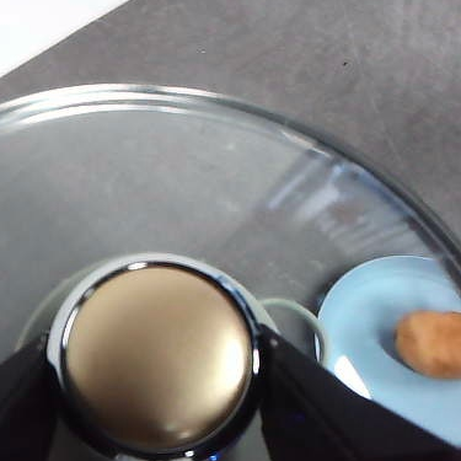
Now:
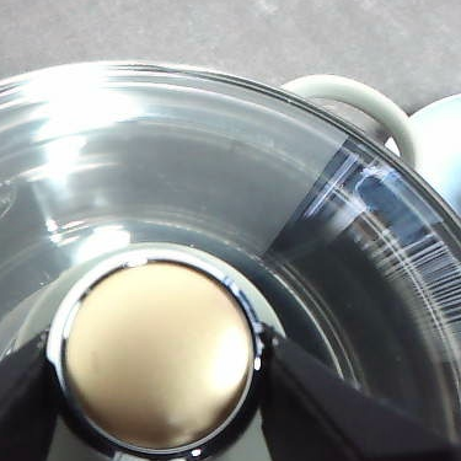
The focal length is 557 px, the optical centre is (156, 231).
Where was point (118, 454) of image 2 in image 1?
moved
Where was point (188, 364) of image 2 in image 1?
moved
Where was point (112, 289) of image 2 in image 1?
moved
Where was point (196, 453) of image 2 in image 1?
moved
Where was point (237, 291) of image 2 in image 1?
moved
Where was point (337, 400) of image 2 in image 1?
on the gripper
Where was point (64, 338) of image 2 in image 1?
moved
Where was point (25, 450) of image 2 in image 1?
on the gripper
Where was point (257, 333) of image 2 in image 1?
on the gripper
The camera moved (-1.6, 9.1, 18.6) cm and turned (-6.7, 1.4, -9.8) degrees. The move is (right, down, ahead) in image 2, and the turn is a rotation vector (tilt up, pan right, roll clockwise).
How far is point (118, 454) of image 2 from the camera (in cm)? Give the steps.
Same point in image 1: it moved, so can't triangulate
Depth ≈ 10.5 cm
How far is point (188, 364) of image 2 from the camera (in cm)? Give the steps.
Same point in image 1: it moved, so can't triangulate
Depth ≈ 10.9 cm
